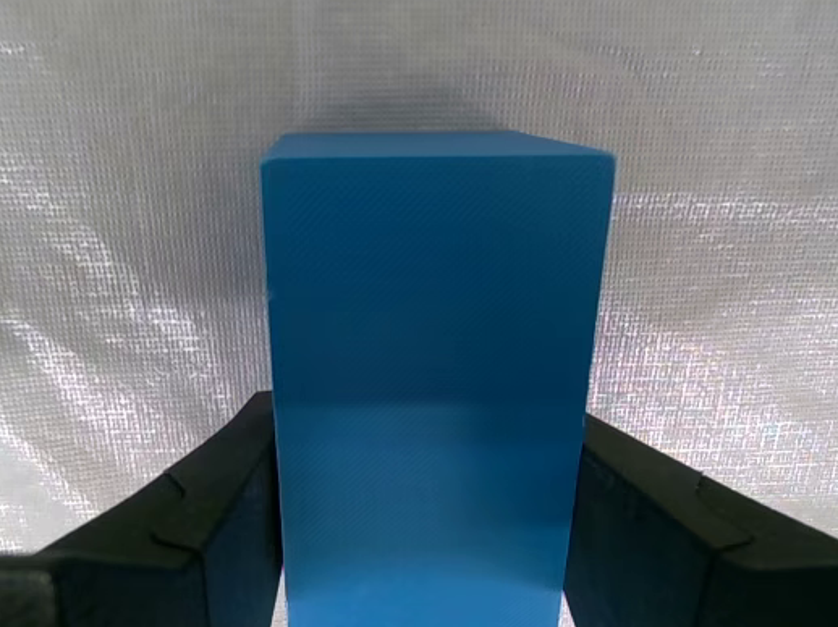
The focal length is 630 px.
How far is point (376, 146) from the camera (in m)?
0.080
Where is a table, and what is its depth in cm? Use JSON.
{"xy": [13, 167], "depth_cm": 10.9}
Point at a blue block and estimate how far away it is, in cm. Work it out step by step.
Location: (432, 409)
Edge pixels: (274, 415), (584, 413)
Size in pixels = √((584 − 274)² + (415 − 413)²) = 310 px
True size ≈ 3.8 cm
Depth = focal length × true size ÷ size in pixels = 630 × 3.8 ÷ 310 = 7.7 cm
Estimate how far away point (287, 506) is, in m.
0.081
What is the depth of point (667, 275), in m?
0.121
